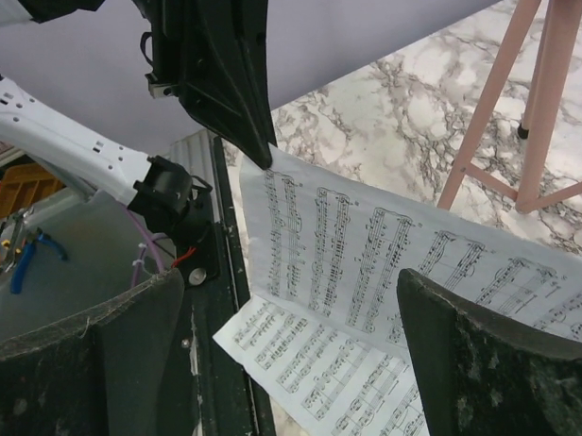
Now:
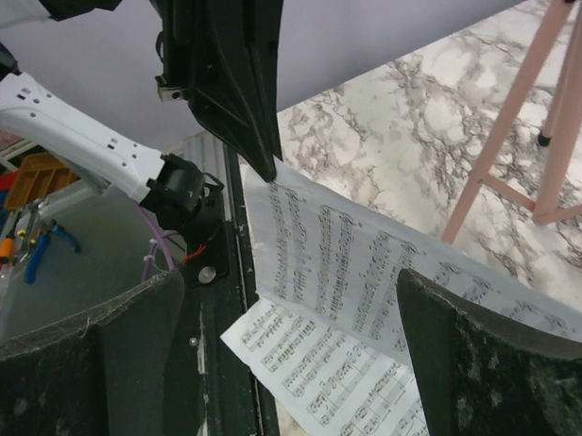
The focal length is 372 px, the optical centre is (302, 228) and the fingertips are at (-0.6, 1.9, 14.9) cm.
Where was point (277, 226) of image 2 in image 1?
[272, 217]
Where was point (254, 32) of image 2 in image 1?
[242, 24]
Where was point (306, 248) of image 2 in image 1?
[301, 237]
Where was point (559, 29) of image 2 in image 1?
[530, 23]
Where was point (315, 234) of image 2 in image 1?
[311, 220]
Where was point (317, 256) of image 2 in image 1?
[312, 244]
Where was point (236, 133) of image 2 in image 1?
[229, 124]
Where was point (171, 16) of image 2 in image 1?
[161, 11]
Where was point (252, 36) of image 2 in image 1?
[241, 28]
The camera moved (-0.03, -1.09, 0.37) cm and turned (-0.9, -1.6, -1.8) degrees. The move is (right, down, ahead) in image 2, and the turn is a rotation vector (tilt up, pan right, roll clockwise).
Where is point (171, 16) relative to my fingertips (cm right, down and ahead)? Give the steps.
Same point in image 1: (161, 11)
Lens distortion: small
Corrected for the turn = (161, 11) rotated by (0.9, 1.6, 1.8) degrees = (178, 1)
Parallax in y = 1 - 16 = -15 px
Pixels from centre = 1 - 228 = -227 px
Depth = (focal length * move down - pixels from centre * move ahead) / parallax = (372 * (-1.09) - (-227) * 0.37) / (-15) = (-405.48 - (-83.99)) / (-15) = -321.49 / (-15) = 21.4 cm
Right of the camera ~ -7.6 cm
Down from the camera ~ -12.4 cm
From the fingertips = (right, down, depth) - fingertips = (-7.6, -12.4, 21.4) - (-0.6, 1.9, 14.9) = (-7.0, -14.3, 6.5) cm
Between the fingers? no
